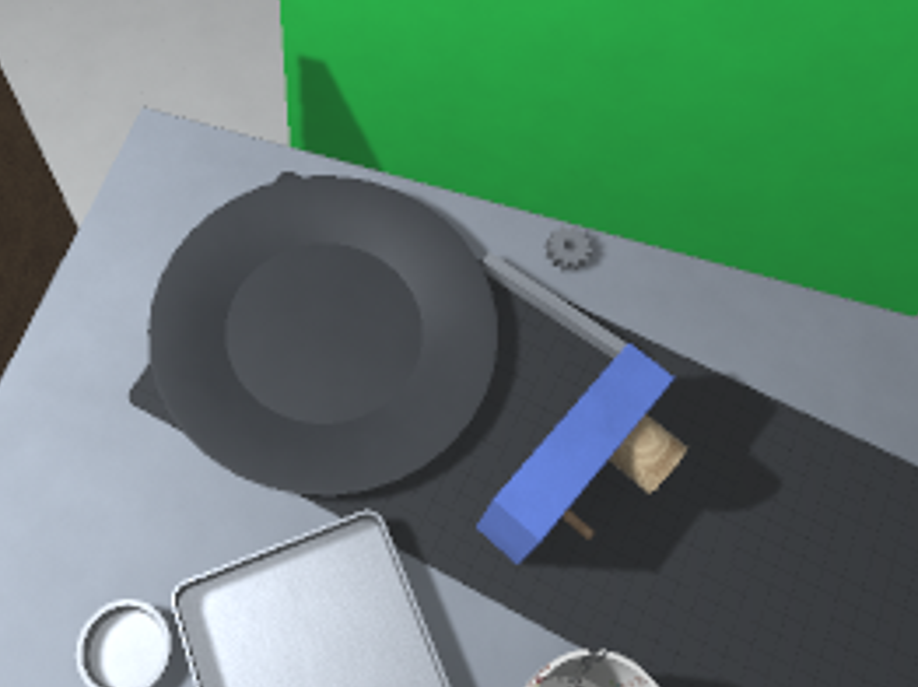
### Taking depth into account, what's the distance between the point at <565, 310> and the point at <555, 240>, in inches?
2.2

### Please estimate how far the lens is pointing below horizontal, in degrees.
66

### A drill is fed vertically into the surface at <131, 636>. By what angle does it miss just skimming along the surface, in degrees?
89

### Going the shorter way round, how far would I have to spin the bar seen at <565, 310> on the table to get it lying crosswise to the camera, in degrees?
35

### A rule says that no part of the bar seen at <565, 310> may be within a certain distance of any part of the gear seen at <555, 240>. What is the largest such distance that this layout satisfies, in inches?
1.0

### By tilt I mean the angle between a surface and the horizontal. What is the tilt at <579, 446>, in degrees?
0

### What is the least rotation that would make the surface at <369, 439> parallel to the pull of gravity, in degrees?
75

